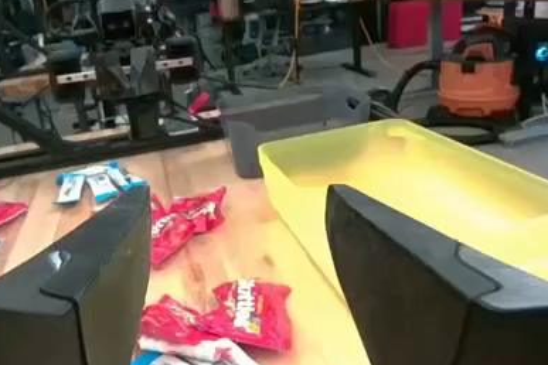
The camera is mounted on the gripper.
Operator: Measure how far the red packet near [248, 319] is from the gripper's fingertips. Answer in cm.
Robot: 25.5 cm
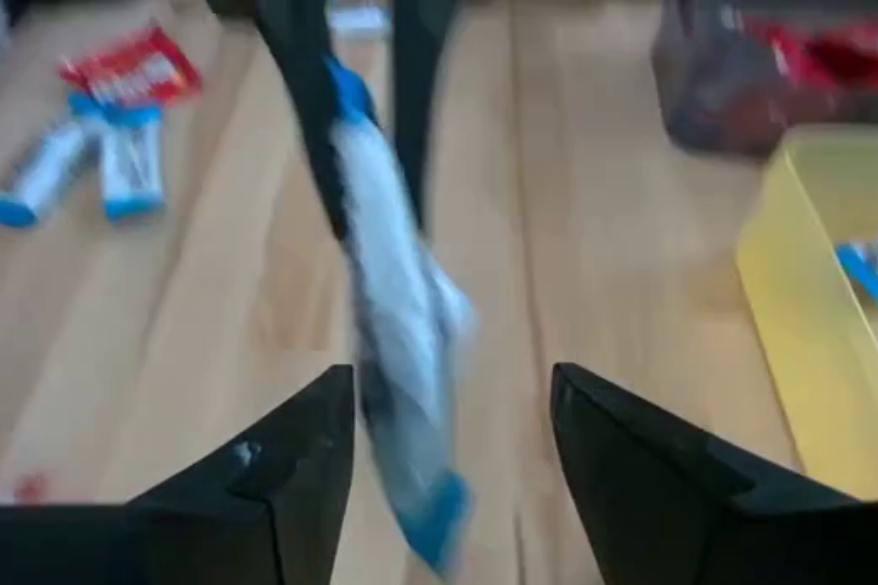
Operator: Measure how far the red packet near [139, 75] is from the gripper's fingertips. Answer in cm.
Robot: 36.3 cm
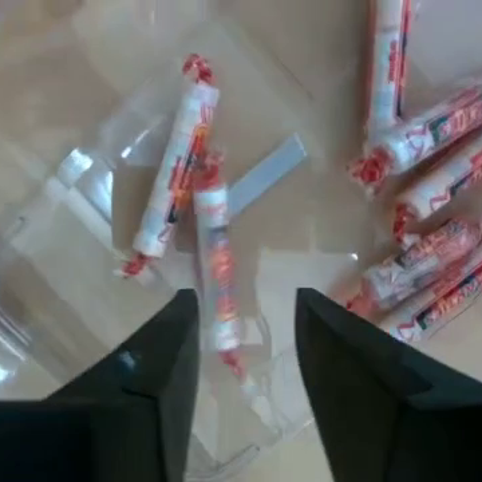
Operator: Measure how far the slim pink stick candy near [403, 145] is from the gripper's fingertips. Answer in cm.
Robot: 7.4 cm
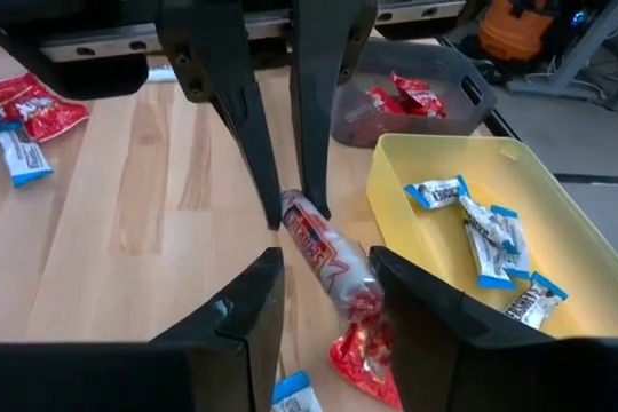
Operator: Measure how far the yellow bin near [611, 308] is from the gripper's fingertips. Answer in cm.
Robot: 35.7 cm
